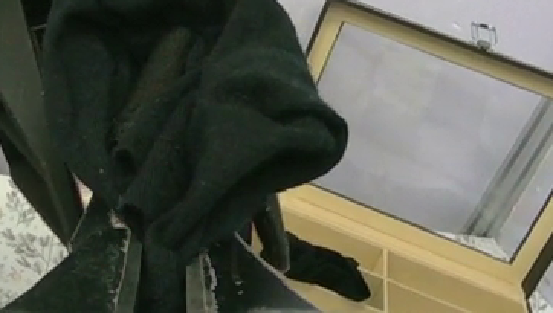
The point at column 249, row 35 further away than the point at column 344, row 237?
no
